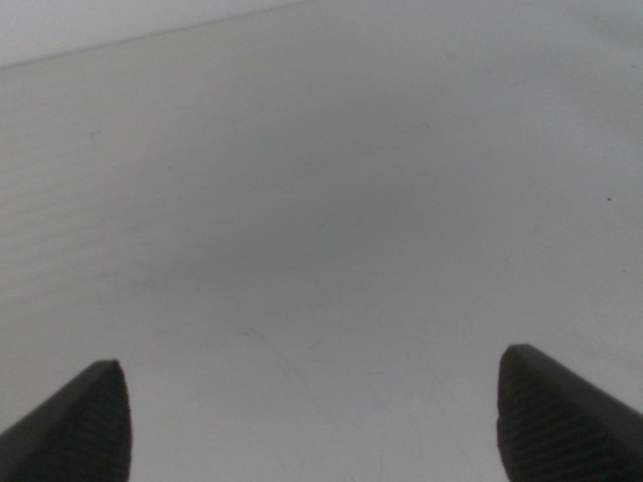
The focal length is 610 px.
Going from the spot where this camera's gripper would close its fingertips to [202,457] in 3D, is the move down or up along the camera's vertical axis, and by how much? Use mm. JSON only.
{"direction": "down", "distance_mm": 89}

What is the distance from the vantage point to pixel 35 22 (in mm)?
534

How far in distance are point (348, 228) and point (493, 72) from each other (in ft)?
0.81

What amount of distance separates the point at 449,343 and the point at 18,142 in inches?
15.04

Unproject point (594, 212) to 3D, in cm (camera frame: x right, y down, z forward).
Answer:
(20.4, -2.2, 46.5)

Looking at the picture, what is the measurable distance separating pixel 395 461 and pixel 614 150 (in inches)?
13.03

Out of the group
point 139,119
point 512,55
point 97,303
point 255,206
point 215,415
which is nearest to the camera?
point 215,415

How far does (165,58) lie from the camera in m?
0.59

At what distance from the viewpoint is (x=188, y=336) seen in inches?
15.17

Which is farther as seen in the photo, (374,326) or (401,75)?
(401,75)

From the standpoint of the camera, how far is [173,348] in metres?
0.38

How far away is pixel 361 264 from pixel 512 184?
0.486ft

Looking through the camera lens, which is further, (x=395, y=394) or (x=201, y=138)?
(x=201, y=138)

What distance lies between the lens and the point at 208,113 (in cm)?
53.6

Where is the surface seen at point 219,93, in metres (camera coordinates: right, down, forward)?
(-0.094, -0.136, 0.555)

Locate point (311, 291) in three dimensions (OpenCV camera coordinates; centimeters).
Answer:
(-0.7, 3.4, 41.3)

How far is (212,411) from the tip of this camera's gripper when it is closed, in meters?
0.25

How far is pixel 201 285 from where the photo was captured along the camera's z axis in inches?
16.21

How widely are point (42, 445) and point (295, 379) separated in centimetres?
29.2

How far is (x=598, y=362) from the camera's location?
383 millimetres

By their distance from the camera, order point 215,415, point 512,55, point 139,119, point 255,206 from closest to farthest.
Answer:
point 215,415 < point 255,206 < point 139,119 < point 512,55

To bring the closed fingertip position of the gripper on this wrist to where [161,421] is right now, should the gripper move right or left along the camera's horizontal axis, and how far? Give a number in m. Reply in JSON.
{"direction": "left", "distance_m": 0.092}

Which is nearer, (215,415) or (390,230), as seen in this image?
(215,415)

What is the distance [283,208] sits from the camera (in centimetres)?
46.2

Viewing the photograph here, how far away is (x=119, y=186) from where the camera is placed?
1.547 ft

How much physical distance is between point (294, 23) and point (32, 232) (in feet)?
1.15

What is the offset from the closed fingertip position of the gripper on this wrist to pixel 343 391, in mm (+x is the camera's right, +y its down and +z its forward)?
(13, 59, 246)
